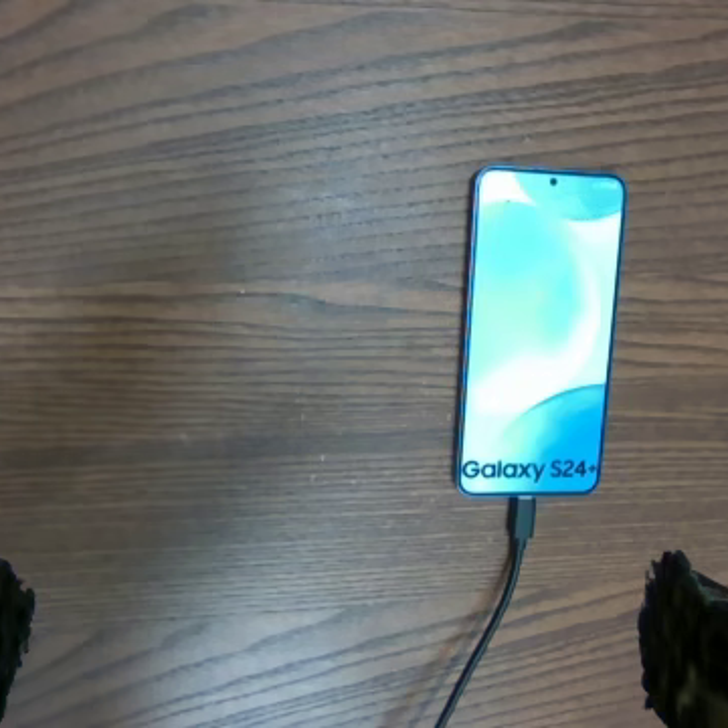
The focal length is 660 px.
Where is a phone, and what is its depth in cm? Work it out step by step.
Location: (547, 213)
Edges: (526, 494), (551, 170)
Apparent size = √((551 − 526)² + (494 − 170)²) = 325 px
Physical size ≈ 15.7 cm
Depth = focal length × physical size / apparent size = 660 × 15.7 / 325 = 31.9 cm
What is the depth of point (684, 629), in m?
0.09
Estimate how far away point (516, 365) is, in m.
0.32
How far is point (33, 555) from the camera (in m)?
0.30
